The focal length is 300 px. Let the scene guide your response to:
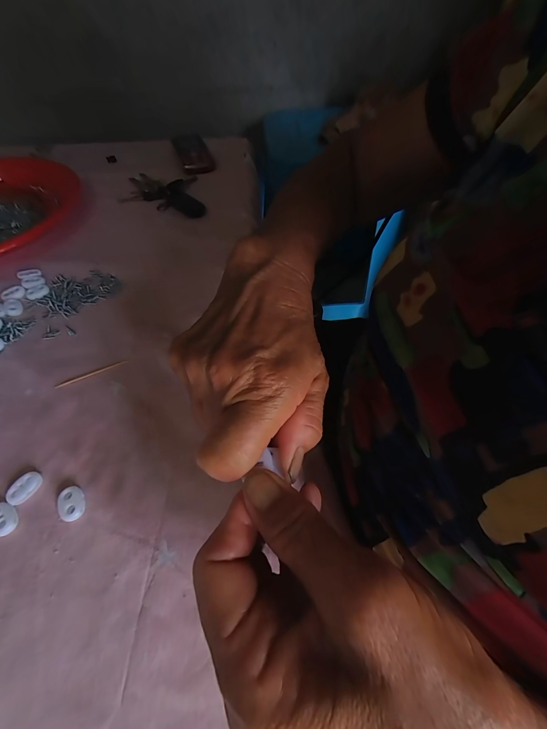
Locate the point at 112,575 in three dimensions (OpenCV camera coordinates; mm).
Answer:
(-98, 129, 181)

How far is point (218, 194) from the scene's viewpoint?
43.6 centimetres

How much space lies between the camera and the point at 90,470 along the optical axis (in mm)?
214

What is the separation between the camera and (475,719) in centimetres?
7.7

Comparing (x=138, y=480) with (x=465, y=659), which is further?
(x=138, y=480)

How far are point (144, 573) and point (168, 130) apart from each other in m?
1.084

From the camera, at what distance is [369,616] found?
0.086 meters

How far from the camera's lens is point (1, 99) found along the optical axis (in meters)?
0.648

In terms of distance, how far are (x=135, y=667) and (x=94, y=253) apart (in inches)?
15.01

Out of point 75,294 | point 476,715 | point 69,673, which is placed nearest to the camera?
point 476,715

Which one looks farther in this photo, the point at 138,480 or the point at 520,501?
the point at 138,480

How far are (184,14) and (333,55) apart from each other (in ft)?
1.007

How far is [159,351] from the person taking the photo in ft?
0.899

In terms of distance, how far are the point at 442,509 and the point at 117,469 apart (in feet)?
0.696

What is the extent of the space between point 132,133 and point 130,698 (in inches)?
43.26

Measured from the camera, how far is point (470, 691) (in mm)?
79

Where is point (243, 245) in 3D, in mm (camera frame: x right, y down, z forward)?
(-19, -75, 189)

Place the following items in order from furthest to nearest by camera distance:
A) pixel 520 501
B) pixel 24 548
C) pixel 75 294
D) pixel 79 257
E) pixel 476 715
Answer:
pixel 79 257, pixel 75 294, pixel 24 548, pixel 520 501, pixel 476 715

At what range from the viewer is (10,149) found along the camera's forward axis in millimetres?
531

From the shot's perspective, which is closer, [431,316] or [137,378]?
[431,316]

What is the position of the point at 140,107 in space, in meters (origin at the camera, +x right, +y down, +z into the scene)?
(-0.337, -0.653, 0.753)

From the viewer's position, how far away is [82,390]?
0.823 feet

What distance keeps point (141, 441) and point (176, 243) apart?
25.5 cm
